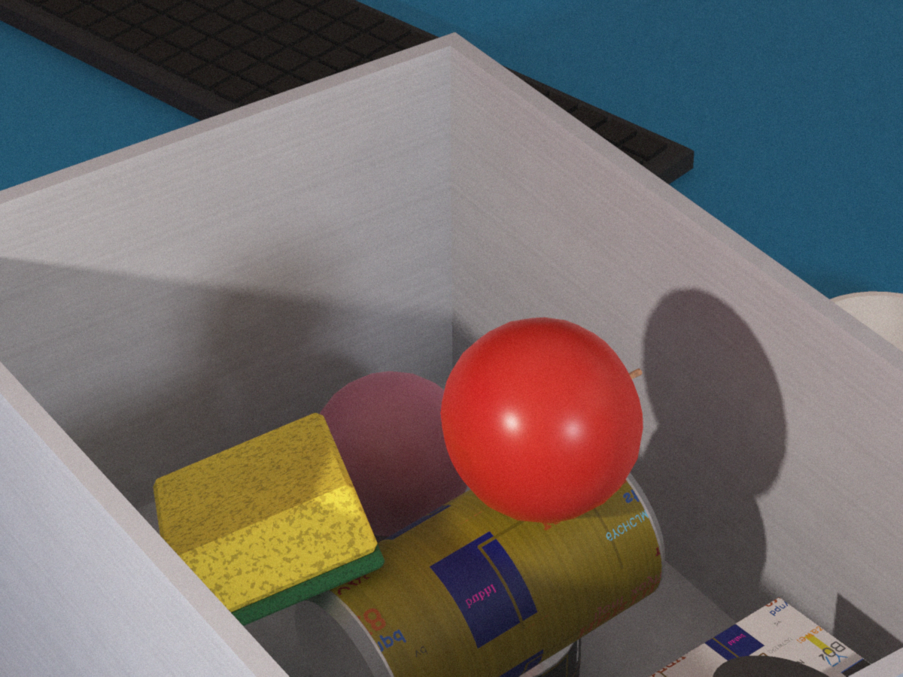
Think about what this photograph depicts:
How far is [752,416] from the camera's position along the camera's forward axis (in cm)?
93.8

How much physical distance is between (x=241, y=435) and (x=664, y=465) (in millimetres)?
184

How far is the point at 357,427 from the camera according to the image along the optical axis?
1.003 m

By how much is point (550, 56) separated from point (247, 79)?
0.543 feet

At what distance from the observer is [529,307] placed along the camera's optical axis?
3.441 feet

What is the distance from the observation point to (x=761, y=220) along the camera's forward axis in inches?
48.44

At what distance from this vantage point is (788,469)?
36.60 inches

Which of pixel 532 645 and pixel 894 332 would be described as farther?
pixel 894 332

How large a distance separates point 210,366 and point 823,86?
436mm

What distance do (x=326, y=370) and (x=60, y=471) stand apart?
27.1 centimetres

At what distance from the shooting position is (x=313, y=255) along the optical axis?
1.042 m

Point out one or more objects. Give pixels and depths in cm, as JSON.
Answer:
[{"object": "ball", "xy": [393, 447], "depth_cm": 99.8}]

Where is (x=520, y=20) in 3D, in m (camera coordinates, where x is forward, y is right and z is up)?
(1.388, 0.037, 0.173)

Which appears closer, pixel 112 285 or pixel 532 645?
pixel 532 645

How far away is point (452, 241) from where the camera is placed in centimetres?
108.4

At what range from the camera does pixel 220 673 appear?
76.1cm

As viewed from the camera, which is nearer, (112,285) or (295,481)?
(295,481)

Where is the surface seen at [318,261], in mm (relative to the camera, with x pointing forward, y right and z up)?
(1046, -54, 32)
